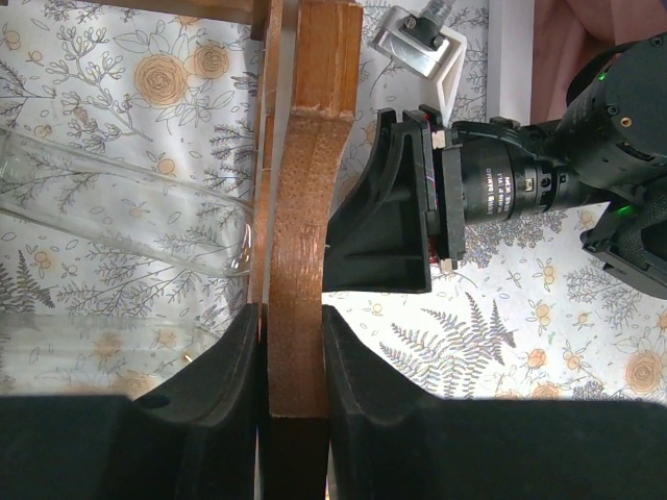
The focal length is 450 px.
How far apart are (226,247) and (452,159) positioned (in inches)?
7.44

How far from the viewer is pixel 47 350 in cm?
32.7

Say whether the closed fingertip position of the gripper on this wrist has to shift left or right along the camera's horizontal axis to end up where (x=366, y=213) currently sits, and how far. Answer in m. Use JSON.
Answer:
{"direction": "right", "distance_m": 0.031}

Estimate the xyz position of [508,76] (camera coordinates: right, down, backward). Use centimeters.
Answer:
(14.2, -14.2, -37.7)

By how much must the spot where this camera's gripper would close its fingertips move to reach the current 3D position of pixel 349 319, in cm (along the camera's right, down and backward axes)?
(2.6, 3.8, -23.1)

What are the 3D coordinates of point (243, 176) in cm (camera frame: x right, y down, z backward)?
(-7.2, -5.8, -35.3)

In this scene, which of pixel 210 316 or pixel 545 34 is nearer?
pixel 210 316

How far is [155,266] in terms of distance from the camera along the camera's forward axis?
13.47 inches

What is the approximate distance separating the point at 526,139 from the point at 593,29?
0.620ft

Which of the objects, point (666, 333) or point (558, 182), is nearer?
point (558, 182)

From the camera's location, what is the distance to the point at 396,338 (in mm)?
390

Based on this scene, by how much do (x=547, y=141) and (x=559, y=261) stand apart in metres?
0.195

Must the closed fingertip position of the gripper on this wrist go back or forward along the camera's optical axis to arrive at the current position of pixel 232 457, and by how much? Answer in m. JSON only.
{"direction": "back", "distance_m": 0.071}

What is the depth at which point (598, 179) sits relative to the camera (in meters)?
0.242

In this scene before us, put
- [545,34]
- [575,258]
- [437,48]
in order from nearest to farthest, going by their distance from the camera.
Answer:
[437,48]
[545,34]
[575,258]

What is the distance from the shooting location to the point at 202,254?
13.77 inches

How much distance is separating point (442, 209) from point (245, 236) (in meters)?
0.165

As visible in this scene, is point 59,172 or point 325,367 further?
point 59,172

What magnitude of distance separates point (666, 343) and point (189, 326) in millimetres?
448

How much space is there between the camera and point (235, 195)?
35.3 cm

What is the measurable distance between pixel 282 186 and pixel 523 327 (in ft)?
1.194

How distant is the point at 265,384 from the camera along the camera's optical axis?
0.378 feet

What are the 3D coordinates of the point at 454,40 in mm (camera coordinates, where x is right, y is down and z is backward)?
(66, -116, -252)

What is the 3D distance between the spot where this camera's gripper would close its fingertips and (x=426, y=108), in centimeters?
17.1

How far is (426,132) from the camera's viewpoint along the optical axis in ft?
0.794

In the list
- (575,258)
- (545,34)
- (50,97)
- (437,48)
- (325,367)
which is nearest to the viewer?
(325,367)

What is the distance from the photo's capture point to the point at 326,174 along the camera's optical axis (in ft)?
0.375
